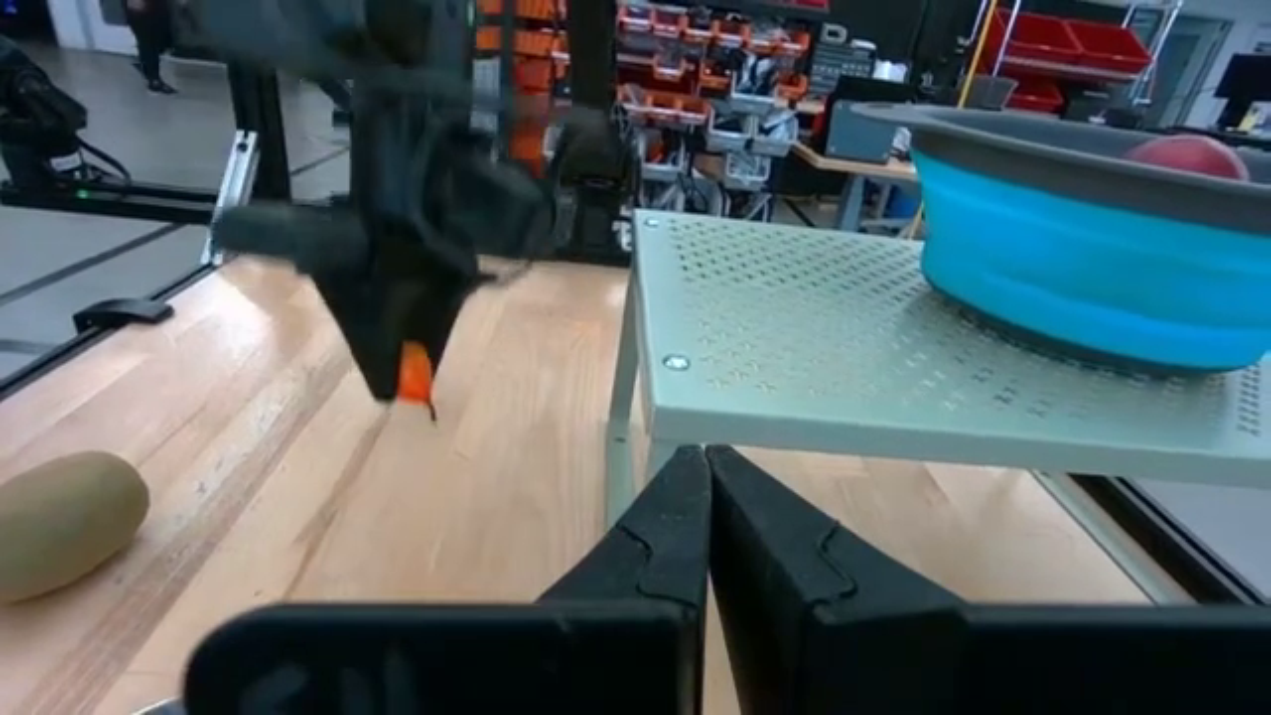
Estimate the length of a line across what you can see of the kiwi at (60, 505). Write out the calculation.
Physical size: about 5.3 cm
Edge pixels: (46, 463), (83, 574)
Apparent size = sqrt((83 - 46)^2 + (574 - 463)^2) = 117 px
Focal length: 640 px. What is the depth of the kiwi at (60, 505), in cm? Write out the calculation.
Distance = focal length * physical size / apparent size = 640 * 5.3 / 117 = 29.0 cm
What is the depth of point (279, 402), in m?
0.435
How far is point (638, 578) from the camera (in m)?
0.062
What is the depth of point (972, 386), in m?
0.233
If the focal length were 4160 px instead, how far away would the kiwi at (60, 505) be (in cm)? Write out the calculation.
Distance = focal length * physical size / apparent size = 4160 * 5.3 / 117 = 188.4 cm
